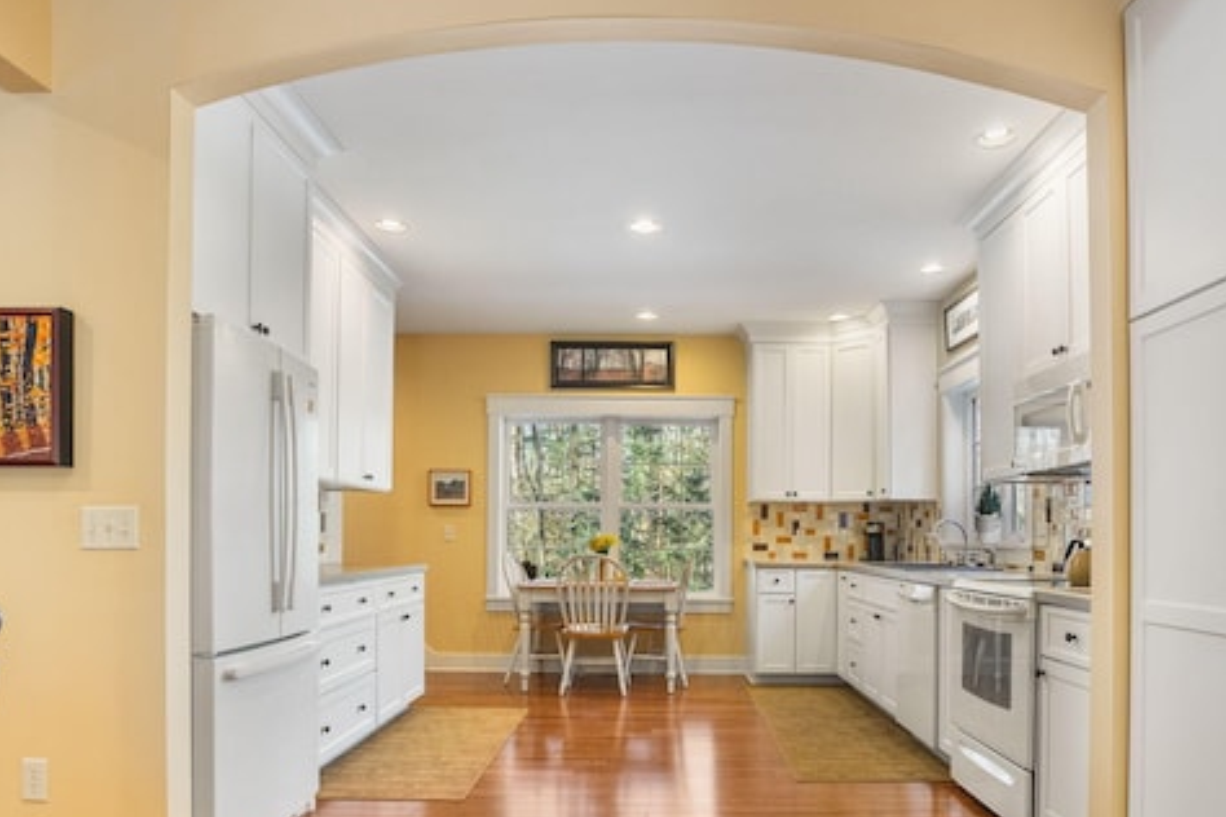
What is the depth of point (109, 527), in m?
2.236
